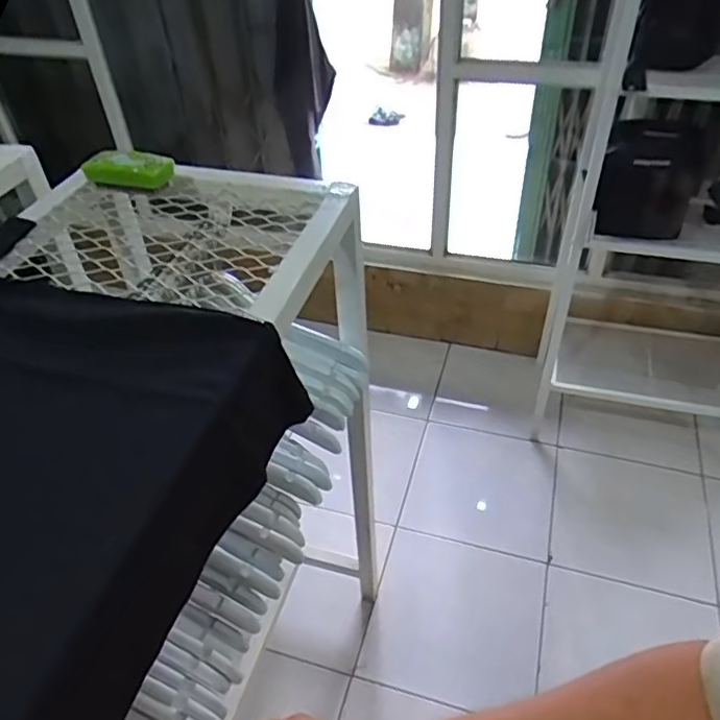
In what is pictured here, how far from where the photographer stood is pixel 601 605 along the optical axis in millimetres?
1546

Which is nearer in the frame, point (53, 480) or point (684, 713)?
point (684, 713)

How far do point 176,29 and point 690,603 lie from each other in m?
2.347

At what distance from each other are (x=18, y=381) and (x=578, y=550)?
147.0 cm

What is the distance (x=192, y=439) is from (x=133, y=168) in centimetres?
41.1

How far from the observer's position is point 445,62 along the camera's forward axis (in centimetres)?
161.9

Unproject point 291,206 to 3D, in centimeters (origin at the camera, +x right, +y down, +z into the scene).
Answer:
(-8.5, -19.0, 75.8)

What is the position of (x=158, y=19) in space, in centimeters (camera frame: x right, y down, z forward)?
(-70.7, -119.3, 214.4)

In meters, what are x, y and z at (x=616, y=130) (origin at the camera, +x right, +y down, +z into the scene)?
(0.611, -0.546, 1.461)

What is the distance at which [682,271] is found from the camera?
1867 mm

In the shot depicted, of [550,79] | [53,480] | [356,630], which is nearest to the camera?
[53,480]

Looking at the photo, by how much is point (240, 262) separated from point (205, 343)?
0.159 metres

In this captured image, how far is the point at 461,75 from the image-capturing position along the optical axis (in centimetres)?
175.1

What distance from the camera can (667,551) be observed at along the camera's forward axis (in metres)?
1.639

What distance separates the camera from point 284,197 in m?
0.764

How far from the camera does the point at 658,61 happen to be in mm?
1500

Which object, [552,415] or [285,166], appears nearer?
[552,415]

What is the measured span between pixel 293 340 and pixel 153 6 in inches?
71.77

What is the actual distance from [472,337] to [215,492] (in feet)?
5.743

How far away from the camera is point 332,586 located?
1483 millimetres

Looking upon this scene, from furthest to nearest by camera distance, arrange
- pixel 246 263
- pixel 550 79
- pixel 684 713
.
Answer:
pixel 550 79
pixel 246 263
pixel 684 713

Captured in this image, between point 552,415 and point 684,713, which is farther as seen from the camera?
point 552,415

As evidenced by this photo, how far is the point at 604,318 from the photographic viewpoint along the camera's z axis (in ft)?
6.519
